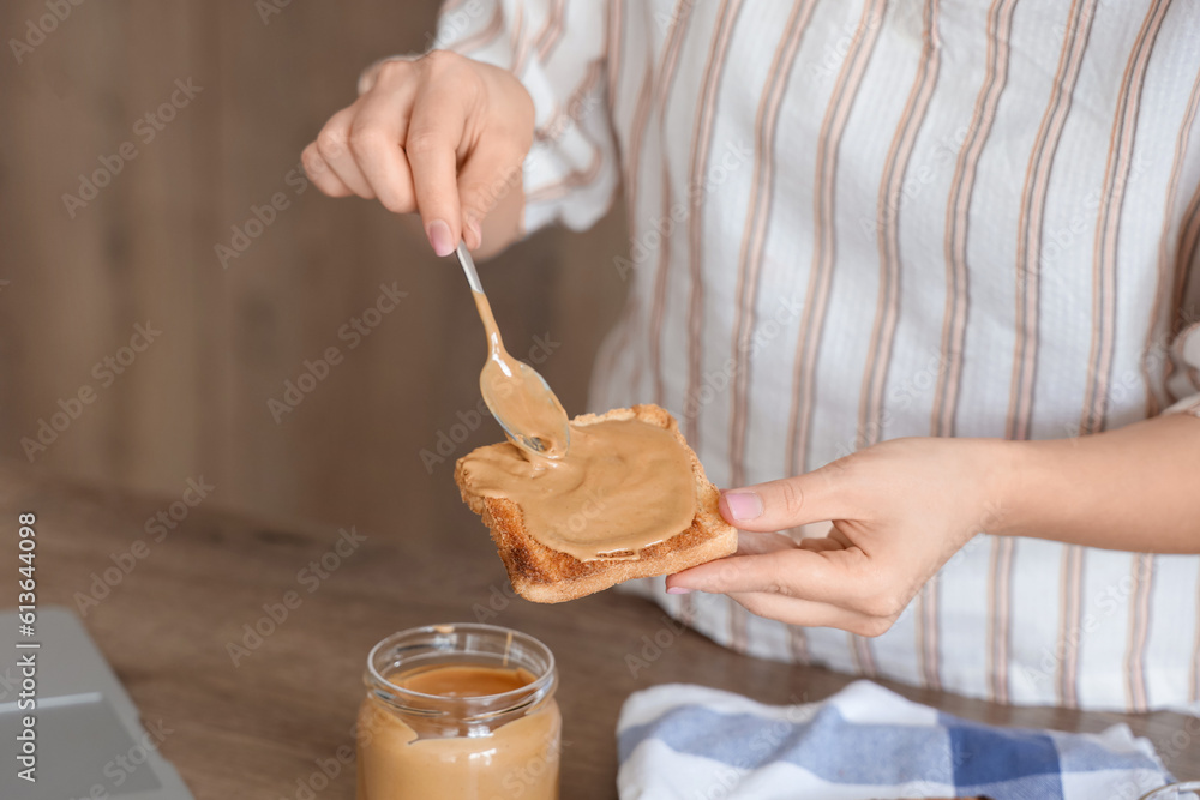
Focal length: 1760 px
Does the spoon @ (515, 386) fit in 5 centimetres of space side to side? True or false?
True.

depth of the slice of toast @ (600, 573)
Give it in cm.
69.4 centimetres.

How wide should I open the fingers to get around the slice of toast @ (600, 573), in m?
0.090 metres.

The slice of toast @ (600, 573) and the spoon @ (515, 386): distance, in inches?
4.0 inches.

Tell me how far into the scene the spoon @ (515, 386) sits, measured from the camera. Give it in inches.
29.6 inches.

